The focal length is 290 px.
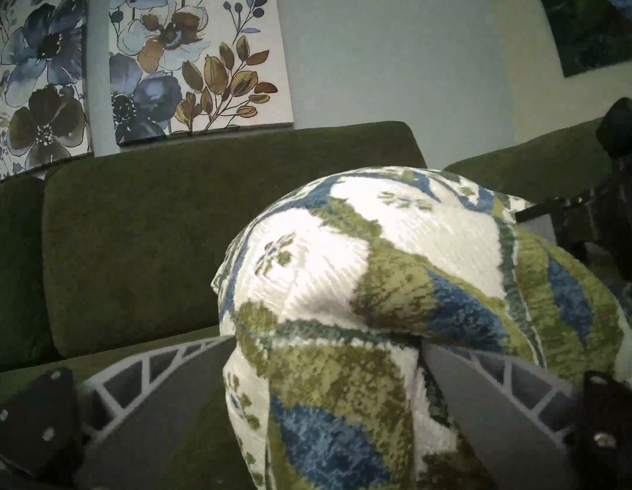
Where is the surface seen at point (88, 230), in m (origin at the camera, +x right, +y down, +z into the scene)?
(-0.479, -0.034, 0.557)

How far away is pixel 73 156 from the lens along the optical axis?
857mm

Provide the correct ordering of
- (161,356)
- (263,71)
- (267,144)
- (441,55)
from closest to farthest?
(161,356)
(267,144)
(263,71)
(441,55)

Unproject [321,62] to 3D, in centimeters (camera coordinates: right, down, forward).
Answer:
(1.9, -71.2, 108.6)

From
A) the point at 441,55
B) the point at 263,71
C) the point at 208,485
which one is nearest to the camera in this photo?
the point at 208,485

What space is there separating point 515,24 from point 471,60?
0.35 m

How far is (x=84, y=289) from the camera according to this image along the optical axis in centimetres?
53.1

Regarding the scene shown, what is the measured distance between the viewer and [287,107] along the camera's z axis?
104.9 cm

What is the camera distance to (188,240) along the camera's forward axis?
1.926 ft

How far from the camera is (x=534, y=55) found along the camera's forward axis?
46.32 inches

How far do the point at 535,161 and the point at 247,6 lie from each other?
109.7 centimetres

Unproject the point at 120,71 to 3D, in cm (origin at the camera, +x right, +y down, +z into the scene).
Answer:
(-66.7, -59.3, 87.1)

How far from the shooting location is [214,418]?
251 mm

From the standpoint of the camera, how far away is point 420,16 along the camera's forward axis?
119.0 centimetres

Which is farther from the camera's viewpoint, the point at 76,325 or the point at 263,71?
the point at 263,71

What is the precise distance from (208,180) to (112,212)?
8.44 inches

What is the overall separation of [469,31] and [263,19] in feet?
3.40

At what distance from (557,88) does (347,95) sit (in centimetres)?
101.3

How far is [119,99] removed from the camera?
88.2 cm

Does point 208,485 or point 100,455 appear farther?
point 208,485

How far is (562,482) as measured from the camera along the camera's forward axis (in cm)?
4.1

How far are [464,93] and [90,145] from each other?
5.186 feet
